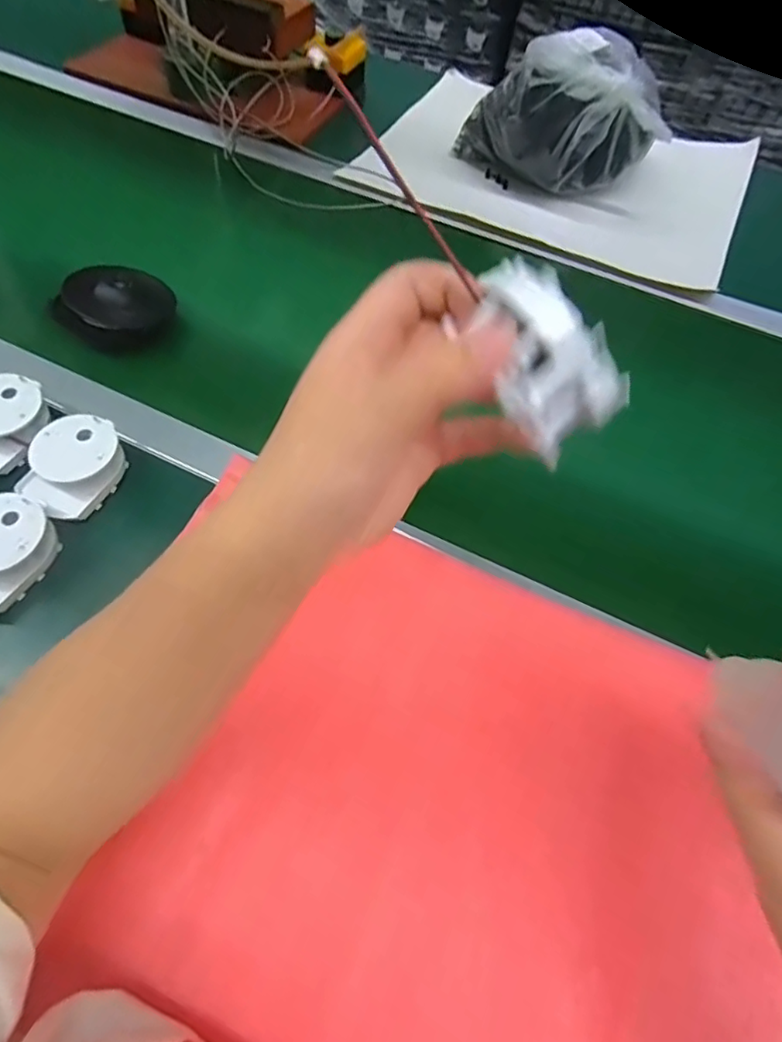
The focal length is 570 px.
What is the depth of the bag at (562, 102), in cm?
70.2
